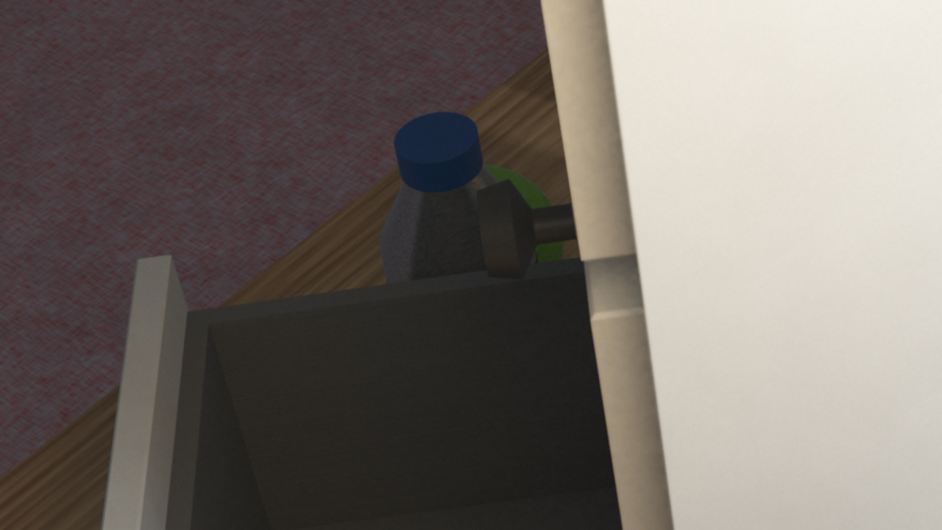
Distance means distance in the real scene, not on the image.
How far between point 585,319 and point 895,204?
0.334 meters

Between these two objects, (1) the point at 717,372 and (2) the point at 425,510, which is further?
(2) the point at 425,510

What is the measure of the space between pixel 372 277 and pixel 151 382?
261mm

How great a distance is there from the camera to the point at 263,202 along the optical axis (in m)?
2.079

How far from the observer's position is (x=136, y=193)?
212.1cm

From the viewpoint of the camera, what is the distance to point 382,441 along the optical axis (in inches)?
30.96

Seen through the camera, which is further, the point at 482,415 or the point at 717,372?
the point at 482,415

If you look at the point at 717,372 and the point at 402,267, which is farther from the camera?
the point at 402,267

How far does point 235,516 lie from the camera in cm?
74.8

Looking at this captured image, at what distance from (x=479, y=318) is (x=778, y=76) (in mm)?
356

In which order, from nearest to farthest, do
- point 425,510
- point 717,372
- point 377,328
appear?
point 717,372
point 377,328
point 425,510

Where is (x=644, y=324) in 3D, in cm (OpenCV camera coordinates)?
(3.7, 1.3, 46.3)

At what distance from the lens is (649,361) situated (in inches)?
18.51

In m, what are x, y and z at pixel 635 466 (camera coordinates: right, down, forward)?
(0.037, 0.045, 0.490)

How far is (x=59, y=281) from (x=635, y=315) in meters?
1.626

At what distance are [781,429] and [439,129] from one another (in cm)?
33.2

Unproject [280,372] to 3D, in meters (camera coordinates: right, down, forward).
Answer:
(-0.067, 0.038, 0.764)

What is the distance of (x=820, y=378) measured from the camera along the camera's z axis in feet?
1.480

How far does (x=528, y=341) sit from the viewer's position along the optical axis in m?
0.758

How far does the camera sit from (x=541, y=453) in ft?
2.601

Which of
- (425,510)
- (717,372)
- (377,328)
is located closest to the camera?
(717,372)

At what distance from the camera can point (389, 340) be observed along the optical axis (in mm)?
756
